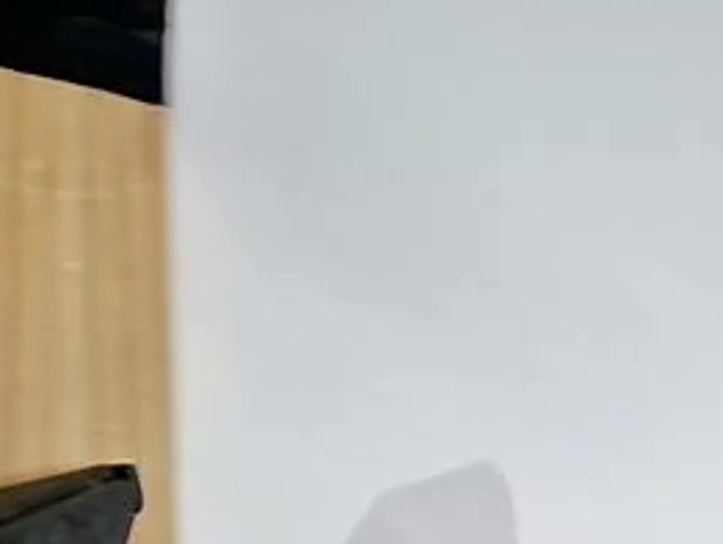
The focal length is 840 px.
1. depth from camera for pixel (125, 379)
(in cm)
12.0 cm
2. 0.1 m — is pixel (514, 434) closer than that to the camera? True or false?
false
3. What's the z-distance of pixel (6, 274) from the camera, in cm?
12.2 cm
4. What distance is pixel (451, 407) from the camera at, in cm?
13.8 cm
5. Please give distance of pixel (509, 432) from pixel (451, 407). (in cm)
1.1 cm
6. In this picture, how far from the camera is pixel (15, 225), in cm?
12.7 cm
